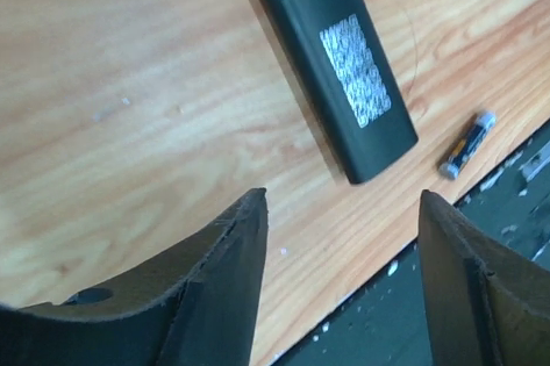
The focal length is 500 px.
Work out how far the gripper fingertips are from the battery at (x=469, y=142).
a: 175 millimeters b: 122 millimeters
b
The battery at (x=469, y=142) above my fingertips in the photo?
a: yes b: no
a
